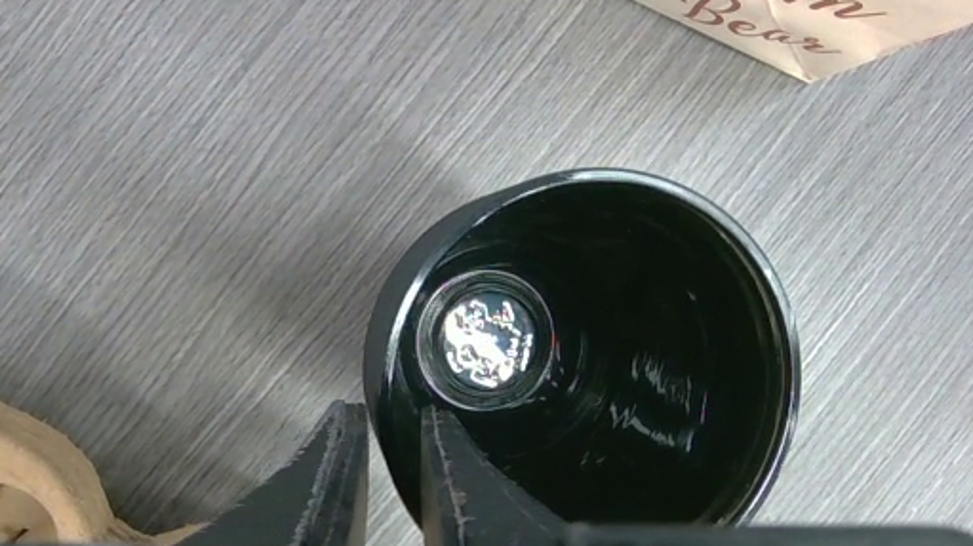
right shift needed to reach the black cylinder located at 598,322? Yes
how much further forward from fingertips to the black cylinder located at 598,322 5.9cm
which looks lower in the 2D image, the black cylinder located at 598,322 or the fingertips The fingertips
